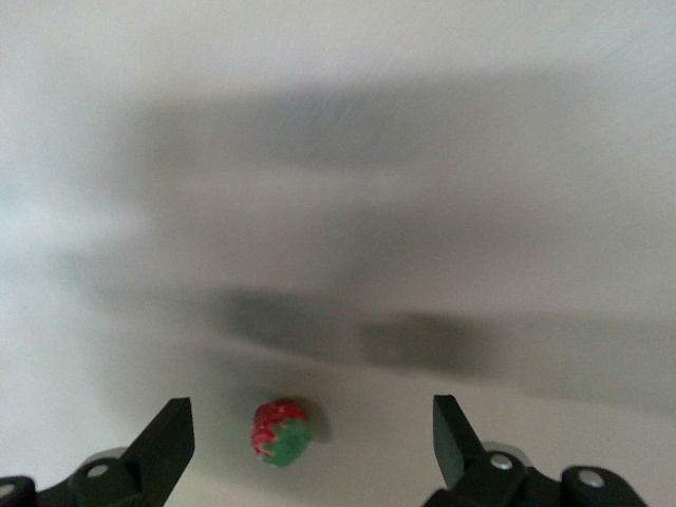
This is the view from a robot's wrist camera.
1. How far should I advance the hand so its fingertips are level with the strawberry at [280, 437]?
Approx. 4.3 cm.
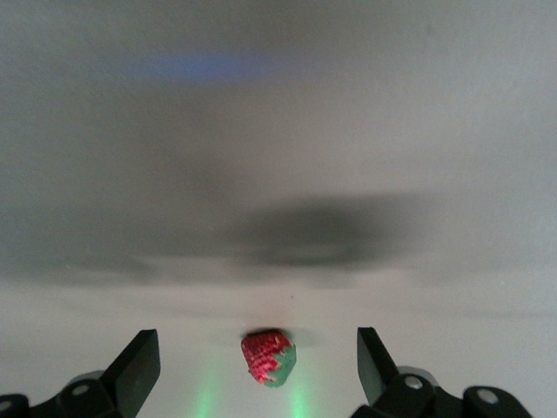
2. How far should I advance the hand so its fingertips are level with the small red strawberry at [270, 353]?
Approx. 3.8 cm.
